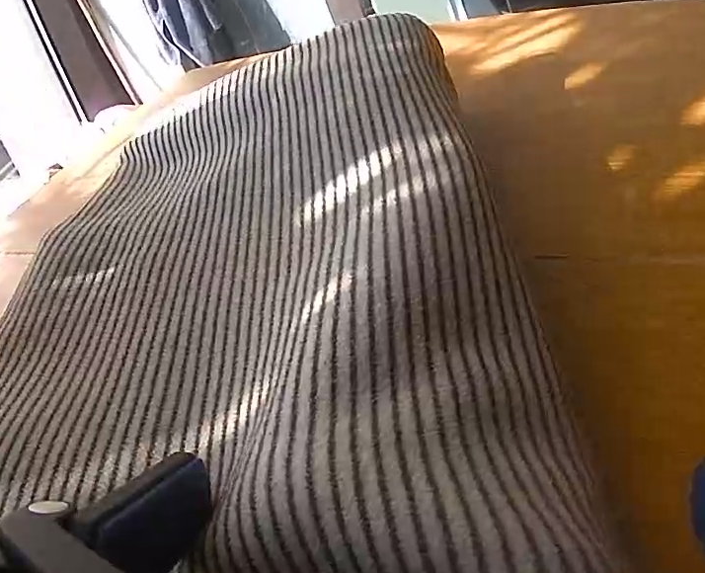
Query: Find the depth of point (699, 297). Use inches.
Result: 7.7 in
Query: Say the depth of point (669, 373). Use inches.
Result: 7.1 in
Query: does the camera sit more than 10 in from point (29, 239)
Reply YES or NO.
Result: YES
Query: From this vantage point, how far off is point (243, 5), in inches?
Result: 58.1 in
